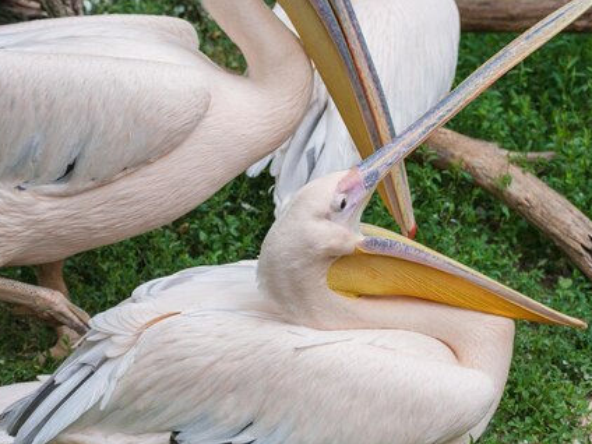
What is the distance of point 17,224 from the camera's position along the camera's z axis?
3.58 m

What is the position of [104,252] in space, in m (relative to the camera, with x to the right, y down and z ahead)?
(-0.64, 0.10, 4.33)

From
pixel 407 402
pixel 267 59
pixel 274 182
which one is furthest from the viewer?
pixel 274 182

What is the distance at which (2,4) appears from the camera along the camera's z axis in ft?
14.6

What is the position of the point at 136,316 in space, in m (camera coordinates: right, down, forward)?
(-0.41, 0.24, 3.34)

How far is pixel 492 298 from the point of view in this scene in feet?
10.9

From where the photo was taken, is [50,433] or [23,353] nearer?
[50,433]

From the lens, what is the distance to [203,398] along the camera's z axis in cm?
321

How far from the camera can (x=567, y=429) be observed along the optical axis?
3.57 m

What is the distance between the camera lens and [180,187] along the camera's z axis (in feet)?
12.0

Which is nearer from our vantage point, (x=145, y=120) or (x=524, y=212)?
(x=145, y=120)

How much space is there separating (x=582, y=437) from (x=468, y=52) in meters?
2.31

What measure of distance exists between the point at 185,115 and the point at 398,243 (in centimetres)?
71

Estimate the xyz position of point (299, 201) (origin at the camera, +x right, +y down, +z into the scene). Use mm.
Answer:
(9, -50, 3187)

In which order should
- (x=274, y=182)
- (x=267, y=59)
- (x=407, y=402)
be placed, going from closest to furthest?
(x=407, y=402) → (x=267, y=59) → (x=274, y=182)

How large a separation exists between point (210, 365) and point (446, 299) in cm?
64

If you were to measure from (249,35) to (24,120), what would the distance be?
728 mm

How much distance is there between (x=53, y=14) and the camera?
4387 millimetres

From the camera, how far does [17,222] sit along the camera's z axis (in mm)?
3577

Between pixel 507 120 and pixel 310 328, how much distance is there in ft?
6.50

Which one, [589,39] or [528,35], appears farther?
[589,39]

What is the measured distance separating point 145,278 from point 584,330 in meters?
1.39

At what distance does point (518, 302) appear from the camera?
3.32 m
